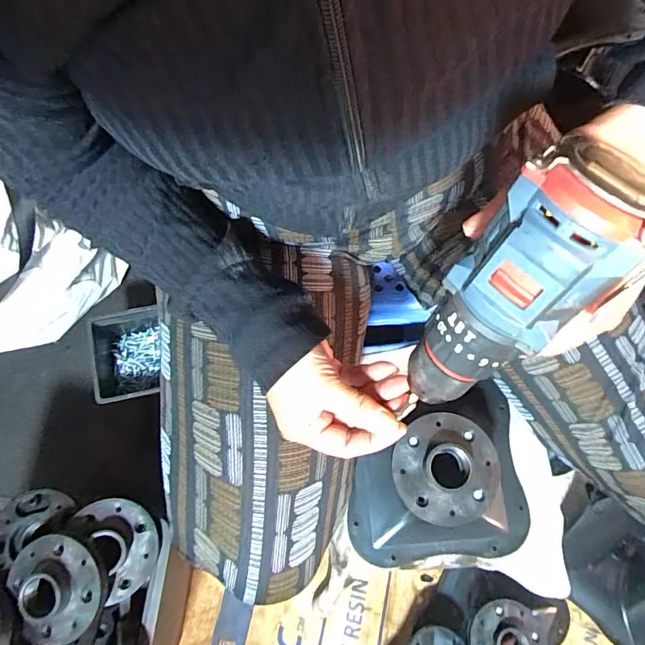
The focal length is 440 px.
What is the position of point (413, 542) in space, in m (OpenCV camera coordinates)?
(0.093, 0.223, 0.451)

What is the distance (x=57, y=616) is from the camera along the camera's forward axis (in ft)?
1.394

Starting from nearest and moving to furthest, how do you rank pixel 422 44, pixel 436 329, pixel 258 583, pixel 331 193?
pixel 422 44 → pixel 436 329 → pixel 331 193 → pixel 258 583

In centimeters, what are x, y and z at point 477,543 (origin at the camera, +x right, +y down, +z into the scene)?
(15.8, 22.5, 45.2)

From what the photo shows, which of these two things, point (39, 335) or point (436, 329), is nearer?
point (436, 329)

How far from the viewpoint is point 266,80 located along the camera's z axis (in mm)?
183

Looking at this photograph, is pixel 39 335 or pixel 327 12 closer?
pixel 327 12

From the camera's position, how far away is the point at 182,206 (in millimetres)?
341

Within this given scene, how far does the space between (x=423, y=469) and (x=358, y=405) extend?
0.145 meters

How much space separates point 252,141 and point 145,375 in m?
0.565

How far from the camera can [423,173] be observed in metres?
0.288

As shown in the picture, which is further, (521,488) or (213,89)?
(521,488)

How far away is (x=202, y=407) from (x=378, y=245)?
8.57 inches

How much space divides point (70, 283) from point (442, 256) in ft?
1.685

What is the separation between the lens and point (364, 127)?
20.6 cm

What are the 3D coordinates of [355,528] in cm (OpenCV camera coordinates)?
(3.4, 21.4, 46.3)

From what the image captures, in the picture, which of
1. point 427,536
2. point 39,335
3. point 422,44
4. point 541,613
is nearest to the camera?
point 422,44

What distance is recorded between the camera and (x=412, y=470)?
41.0cm

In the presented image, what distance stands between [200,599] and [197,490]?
1.375ft

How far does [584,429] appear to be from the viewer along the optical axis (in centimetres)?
40.5

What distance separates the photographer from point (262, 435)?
14.64 inches

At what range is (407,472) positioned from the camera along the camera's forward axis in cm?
40.9

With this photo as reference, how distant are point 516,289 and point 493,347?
0.038 meters
